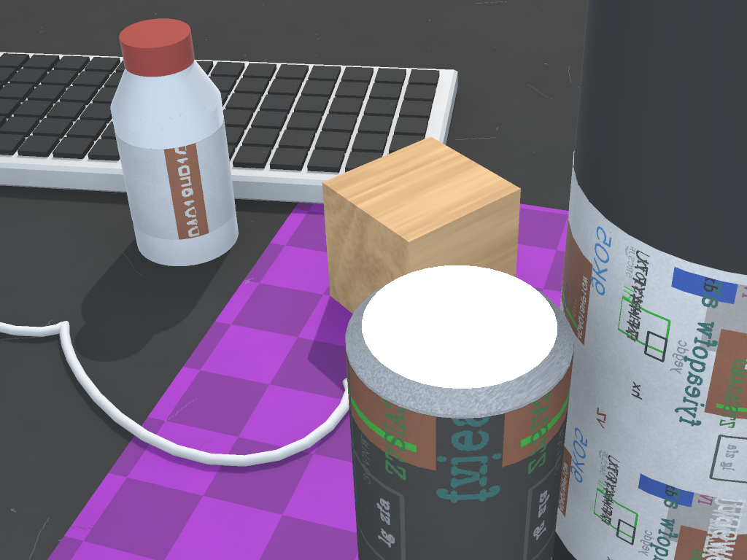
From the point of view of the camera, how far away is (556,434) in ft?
0.83

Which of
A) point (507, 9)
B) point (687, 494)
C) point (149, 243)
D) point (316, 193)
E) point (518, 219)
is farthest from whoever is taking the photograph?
point (507, 9)

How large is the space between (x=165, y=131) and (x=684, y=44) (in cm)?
29.4

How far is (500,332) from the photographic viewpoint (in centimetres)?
24.9

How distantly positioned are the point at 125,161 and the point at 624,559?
288mm

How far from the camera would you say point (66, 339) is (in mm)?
457

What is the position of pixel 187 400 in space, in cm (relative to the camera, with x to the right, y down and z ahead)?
(-7.4, 4.8, 43.1)

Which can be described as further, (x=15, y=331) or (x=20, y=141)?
(x=20, y=141)

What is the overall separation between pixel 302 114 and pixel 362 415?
1.161ft

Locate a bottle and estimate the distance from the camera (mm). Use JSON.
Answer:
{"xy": [173, 147], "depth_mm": 468}

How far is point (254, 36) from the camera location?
2.319 feet

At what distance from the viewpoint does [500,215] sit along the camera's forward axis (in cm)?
43.8

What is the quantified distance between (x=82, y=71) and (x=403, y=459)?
1.488ft

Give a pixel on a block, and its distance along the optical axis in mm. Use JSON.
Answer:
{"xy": [416, 219], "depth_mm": 423}

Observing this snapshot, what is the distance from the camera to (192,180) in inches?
18.89

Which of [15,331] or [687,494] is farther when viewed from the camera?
[15,331]

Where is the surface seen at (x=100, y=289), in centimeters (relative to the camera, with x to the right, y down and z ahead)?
(-12.3, 0.4, 49.2)

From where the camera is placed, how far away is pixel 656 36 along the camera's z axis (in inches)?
8.39

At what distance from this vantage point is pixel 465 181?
1.456 feet
